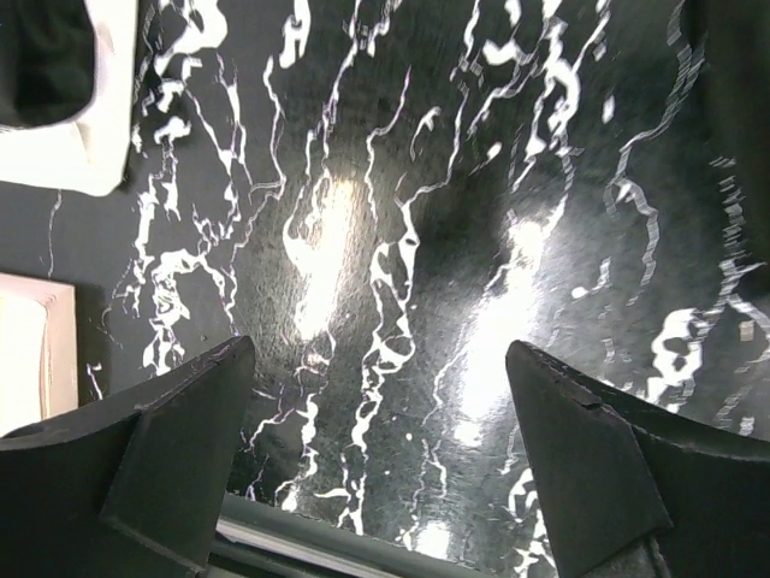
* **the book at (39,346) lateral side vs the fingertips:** left
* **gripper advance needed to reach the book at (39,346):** 76 millimetres
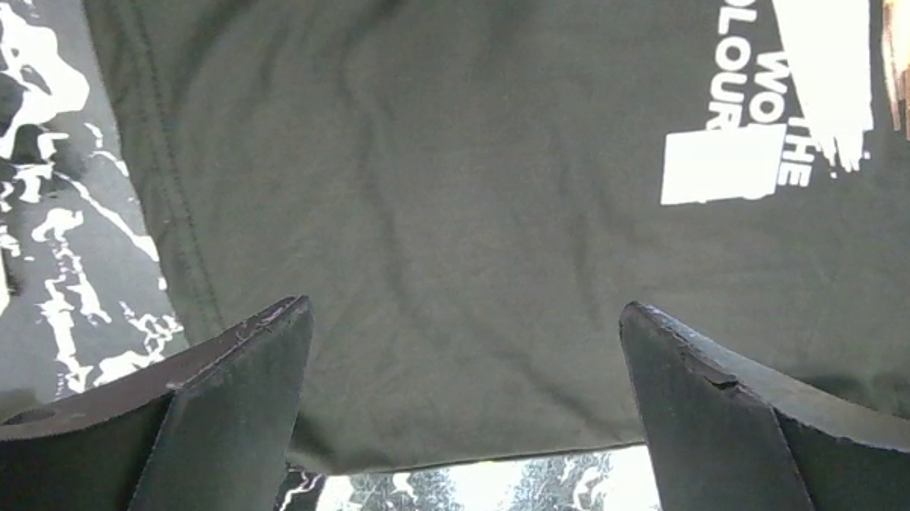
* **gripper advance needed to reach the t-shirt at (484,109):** 107 millimetres
